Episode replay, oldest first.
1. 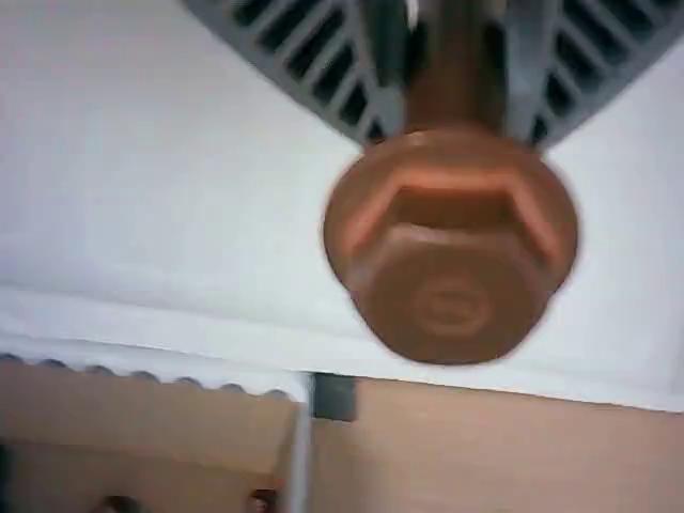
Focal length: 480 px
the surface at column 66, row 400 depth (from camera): 27.0 cm
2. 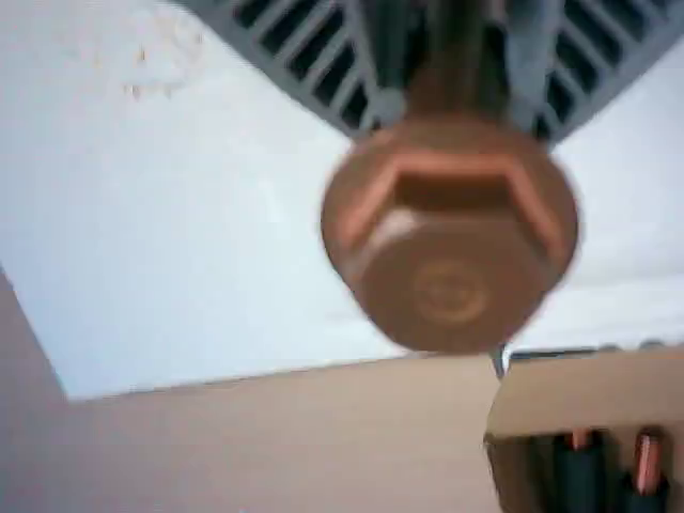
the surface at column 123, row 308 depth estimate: 28.1 cm
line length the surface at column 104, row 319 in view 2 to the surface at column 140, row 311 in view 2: 1.9 cm
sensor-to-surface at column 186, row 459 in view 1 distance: 26.9 cm
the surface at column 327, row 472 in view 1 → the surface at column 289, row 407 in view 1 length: 4.2 cm
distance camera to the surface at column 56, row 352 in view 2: 26.8 cm
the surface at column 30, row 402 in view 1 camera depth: 26.9 cm
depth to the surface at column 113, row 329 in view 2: 27.7 cm
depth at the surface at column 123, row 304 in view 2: 28.2 cm
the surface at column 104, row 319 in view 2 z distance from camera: 27.8 cm
